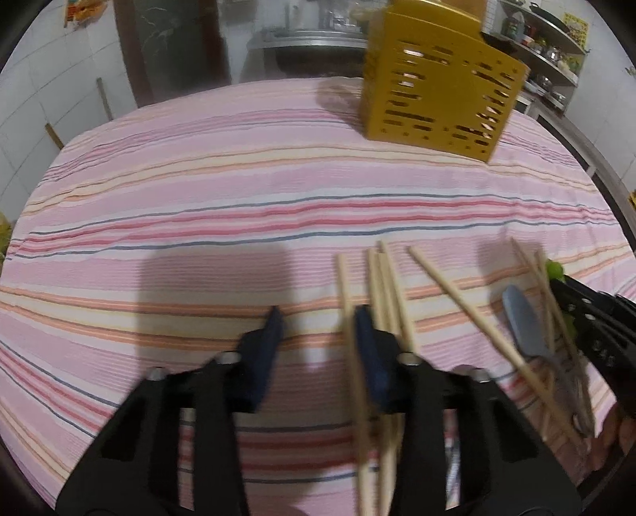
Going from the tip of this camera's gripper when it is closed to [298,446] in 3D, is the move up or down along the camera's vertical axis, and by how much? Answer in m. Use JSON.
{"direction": "down", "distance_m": 0.054}

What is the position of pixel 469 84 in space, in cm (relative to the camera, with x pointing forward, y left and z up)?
(15.1, -13.7, 15.3)

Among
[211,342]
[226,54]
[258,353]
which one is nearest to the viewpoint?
[258,353]

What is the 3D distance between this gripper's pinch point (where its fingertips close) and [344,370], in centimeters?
3.4

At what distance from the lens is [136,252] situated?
0.447ft

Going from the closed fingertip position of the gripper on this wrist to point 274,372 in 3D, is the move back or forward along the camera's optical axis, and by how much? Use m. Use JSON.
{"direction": "back", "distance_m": 0.024}

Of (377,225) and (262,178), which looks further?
(262,178)

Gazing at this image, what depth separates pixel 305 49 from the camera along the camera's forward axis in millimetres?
686

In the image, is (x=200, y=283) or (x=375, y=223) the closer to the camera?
(x=200, y=283)

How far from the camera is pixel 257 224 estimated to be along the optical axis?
0.153 meters

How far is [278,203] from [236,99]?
20.4 cm

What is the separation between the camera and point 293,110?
23.8 cm

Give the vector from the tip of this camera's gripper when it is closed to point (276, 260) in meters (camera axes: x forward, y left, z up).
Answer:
(0.009, 0.023, 0.031)

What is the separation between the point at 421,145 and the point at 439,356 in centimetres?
19.9

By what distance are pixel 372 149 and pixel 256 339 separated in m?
0.187

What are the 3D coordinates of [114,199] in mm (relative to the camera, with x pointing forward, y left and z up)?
(163, 186, 49)

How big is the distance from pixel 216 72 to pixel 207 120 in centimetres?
133.0

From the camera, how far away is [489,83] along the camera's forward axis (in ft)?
0.469

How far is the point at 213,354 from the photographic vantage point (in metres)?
0.109

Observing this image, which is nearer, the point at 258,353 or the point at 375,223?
the point at 258,353

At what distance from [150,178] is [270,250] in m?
0.143

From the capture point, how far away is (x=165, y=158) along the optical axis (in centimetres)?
19.1

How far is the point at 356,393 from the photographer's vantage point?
0.335ft

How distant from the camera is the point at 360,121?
234mm

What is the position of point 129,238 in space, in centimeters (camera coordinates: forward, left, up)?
(14.1, 13.9, 1.0)

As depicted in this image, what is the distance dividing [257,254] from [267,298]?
29 millimetres

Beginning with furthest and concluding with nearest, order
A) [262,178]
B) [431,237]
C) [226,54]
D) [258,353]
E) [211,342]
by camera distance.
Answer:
[226,54] → [262,178] → [431,237] → [211,342] → [258,353]
